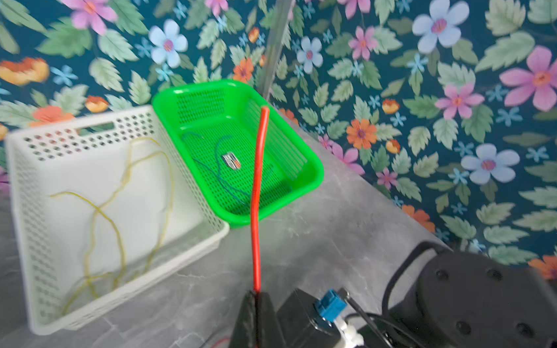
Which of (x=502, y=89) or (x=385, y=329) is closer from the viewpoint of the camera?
(x=385, y=329)

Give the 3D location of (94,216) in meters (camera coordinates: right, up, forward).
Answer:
(-0.338, -0.074, 0.376)

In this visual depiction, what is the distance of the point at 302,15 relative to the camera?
2.133 ft

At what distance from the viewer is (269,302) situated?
85mm

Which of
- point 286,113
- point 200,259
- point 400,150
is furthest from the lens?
point 286,113

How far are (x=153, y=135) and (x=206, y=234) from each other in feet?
0.914

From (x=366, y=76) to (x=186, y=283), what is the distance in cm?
62.5

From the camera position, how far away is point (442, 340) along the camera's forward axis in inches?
5.58

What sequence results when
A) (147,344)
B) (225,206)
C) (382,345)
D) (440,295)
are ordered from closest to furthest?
1. (440,295)
2. (382,345)
3. (147,344)
4. (225,206)

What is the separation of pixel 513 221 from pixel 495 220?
1.12 inches

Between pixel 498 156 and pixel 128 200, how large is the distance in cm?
78.6

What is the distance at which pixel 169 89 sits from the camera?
0.510 m

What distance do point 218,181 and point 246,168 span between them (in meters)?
0.083

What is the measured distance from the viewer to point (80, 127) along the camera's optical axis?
0.405 m

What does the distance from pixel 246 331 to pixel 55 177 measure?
0.539m

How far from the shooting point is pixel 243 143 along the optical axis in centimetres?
60.5

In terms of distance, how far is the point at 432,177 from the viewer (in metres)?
0.619

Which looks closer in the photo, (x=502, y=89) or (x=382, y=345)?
(x=382, y=345)

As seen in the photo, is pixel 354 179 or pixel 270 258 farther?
pixel 354 179

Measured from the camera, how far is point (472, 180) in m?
0.569

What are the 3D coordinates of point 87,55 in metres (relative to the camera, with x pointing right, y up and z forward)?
(-0.346, 0.201, 0.375)

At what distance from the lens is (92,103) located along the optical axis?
1.385 feet

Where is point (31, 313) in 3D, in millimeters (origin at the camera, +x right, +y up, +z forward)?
(-282, -149, 224)
